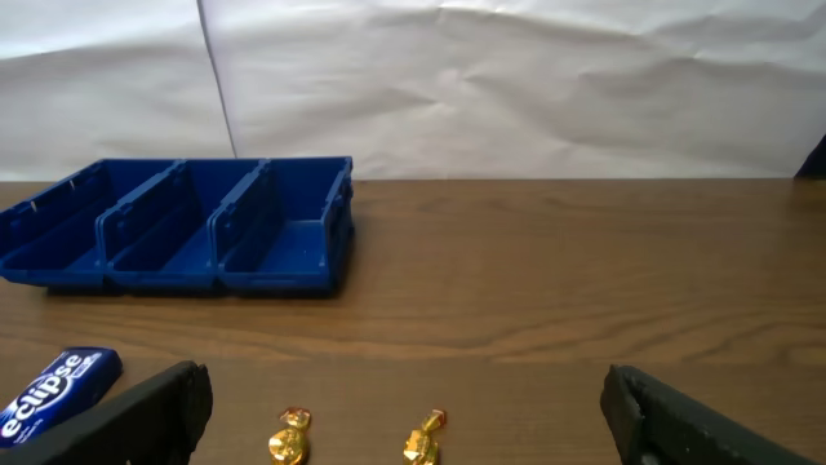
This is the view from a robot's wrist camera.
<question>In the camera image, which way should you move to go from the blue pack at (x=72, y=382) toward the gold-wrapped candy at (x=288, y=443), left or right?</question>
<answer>Right.</answer>
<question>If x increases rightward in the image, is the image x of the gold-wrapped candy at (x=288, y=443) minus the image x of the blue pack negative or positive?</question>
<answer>Positive.</answer>
